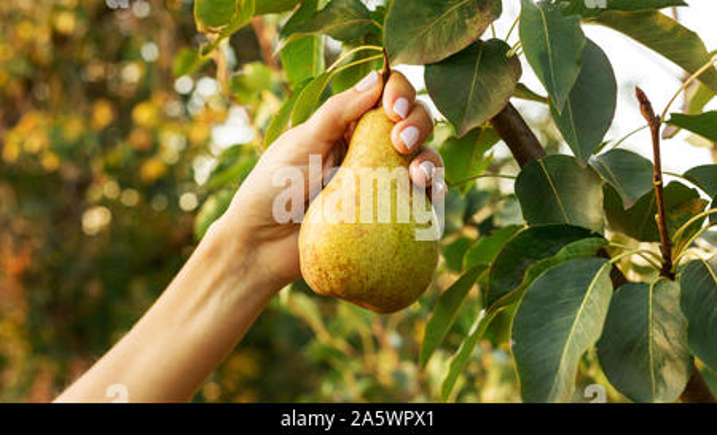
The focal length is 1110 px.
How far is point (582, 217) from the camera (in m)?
0.625
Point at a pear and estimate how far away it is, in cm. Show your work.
Location: (370, 227)
Edges: (368, 308), (375, 109)
Size in pixels = √((375 - 368)² + (308 - 109)²) = 199 px
True size ≈ 11.0 cm
Distance = focal length × true size / size in pixels = 1110 × 11.0 / 199 = 61.4 cm
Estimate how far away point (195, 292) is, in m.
0.749
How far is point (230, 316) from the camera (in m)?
0.745
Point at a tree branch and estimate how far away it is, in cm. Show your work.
Location: (658, 184)
Edges: (639, 88), (671, 279)
Size in pixels = √((671 - 639)² + (279 - 88)²) = 194 px
True size ≈ 10.1 cm
Distance = focal length × true size / size in pixels = 1110 × 10.1 / 194 = 57.8 cm
